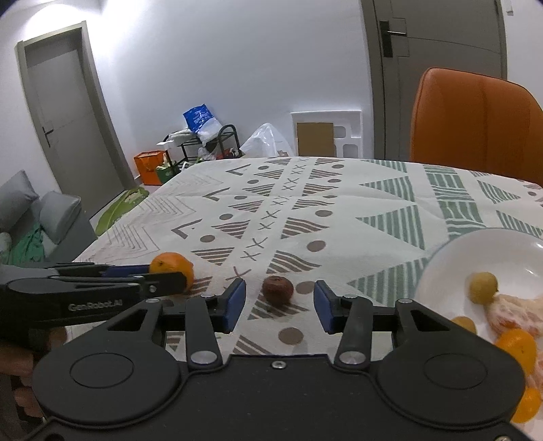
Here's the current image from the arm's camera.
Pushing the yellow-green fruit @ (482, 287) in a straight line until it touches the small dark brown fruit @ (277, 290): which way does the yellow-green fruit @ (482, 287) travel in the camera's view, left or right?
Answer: left
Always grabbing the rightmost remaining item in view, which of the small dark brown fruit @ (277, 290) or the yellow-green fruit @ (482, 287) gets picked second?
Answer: the small dark brown fruit
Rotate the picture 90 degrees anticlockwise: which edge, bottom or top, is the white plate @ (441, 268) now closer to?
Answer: top
